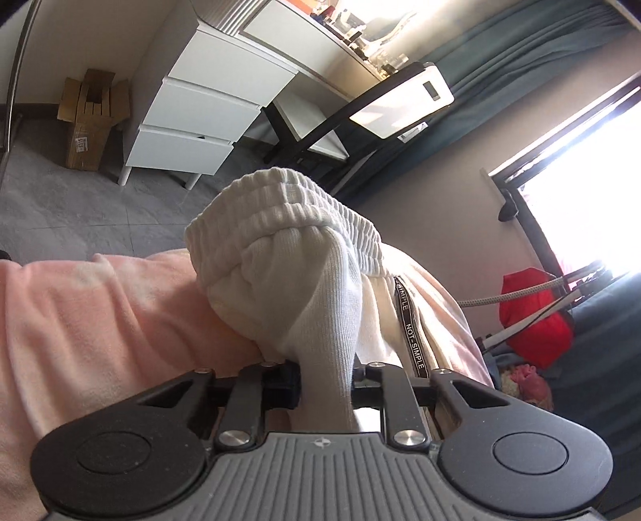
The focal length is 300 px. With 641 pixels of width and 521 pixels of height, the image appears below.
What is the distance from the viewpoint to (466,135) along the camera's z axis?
131.4 centimetres

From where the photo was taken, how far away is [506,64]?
1.010m

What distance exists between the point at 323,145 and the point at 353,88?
0.266 metres

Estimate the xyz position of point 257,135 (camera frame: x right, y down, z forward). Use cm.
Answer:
(-34.7, -76.0, 141.9)

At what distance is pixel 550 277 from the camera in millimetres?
904

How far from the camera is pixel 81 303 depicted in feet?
0.405

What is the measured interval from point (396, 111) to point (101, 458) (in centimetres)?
112.8

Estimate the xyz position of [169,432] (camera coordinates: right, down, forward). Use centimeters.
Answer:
(-3.7, 3.6, 5.7)

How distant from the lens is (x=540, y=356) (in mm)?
923

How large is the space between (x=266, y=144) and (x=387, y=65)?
2.511 ft

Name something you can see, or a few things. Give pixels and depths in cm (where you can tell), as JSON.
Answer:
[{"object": "white trousers", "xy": [321, 288]}, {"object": "pink blanket", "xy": [92, 320], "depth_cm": 12.2}]

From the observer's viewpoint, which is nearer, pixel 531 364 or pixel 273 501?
pixel 273 501

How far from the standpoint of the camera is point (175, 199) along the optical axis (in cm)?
95.9

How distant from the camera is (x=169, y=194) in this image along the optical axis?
3.114 ft

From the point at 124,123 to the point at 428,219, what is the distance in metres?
1.443

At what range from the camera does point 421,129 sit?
1292 millimetres

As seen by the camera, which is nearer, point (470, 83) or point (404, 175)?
point (470, 83)
